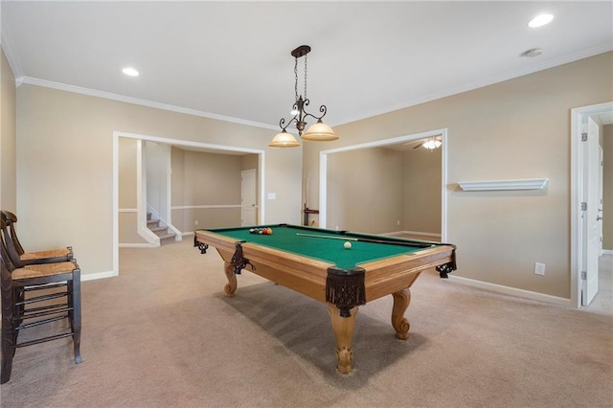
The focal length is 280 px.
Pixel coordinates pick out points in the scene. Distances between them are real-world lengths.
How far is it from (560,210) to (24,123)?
6.10 m

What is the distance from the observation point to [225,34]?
2416 mm

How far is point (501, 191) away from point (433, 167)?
474 cm

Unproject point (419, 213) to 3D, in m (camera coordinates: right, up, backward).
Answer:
(3.24, -0.26, -8.03)

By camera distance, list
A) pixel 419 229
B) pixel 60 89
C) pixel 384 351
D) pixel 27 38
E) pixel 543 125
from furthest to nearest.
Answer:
pixel 419 229, pixel 60 89, pixel 543 125, pixel 27 38, pixel 384 351

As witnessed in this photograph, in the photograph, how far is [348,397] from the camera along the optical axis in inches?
60.6

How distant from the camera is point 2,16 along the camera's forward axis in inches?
86.7

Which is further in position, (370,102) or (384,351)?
(370,102)

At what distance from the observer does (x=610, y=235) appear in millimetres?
5105

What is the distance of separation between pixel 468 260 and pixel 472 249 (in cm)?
14

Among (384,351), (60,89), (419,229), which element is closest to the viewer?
(384,351)

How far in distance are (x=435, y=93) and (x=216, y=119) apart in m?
3.49

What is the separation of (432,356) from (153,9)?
324 centimetres

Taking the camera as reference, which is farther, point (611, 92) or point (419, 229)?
point (419, 229)

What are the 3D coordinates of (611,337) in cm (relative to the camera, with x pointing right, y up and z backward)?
(241, -105, -220)

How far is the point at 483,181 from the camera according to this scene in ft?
11.1

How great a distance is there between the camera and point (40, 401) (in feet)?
4.94

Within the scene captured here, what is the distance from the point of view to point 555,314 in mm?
2652

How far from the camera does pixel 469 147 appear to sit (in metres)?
3.54

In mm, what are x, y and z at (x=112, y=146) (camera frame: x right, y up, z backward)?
(-2705, 808, -3889)

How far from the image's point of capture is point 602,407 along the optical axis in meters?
1.48

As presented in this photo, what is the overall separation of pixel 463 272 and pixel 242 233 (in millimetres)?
2828

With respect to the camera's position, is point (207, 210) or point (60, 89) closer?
point (60, 89)
